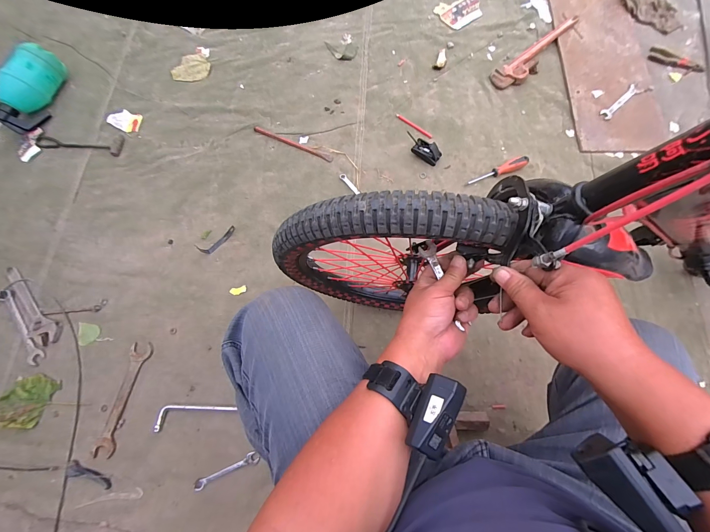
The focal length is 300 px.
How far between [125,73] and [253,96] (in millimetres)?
415

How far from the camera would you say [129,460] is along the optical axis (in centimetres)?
72.0

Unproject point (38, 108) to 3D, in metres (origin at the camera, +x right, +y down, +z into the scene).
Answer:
(-0.930, -0.464, 0.889)

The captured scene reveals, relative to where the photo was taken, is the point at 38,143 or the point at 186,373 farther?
the point at 38,143

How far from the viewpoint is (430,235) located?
33.1cm

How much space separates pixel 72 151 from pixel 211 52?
53.4 cm

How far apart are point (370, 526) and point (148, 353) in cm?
75.6

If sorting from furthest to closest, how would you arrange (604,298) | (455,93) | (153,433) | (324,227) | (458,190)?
(455,93)
(458,190)
(153,433)
(324,227)
(604,298)

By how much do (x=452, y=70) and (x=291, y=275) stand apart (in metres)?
0.899

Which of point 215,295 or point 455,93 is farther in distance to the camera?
point 455,93

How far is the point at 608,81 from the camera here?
3.165 ft

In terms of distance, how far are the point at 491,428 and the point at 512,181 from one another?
614mm

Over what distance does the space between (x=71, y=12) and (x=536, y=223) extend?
1.614m

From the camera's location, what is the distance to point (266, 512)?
0.242 meters

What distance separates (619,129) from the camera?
2.989 ft

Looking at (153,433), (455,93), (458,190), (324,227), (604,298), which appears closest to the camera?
(604,298)

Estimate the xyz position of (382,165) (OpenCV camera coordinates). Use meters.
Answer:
(0.084, -0.305, 0.915)

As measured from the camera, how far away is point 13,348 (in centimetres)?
75.2

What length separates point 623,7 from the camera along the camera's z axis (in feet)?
3.380

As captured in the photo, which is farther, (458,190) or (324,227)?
(458,190)

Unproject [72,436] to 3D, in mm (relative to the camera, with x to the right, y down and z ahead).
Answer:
(-686, 413, 733)

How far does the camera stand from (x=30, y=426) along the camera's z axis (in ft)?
2.477

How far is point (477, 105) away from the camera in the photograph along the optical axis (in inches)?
38.07
